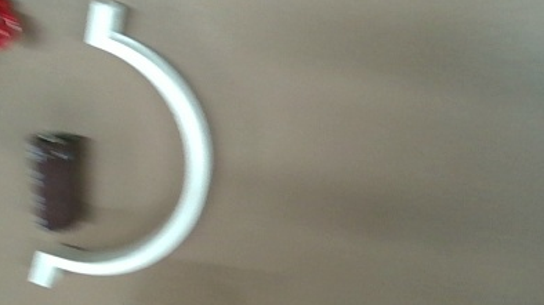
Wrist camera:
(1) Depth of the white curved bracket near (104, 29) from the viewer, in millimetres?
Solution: 316 millimetres.
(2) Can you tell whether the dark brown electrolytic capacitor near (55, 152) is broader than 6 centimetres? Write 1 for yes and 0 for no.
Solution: 0
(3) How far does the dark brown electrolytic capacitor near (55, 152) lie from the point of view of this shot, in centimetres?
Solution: It's about 34 centimetres away.
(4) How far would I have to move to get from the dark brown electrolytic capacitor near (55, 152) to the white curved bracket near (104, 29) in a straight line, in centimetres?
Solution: Approximately 9 centimetres.
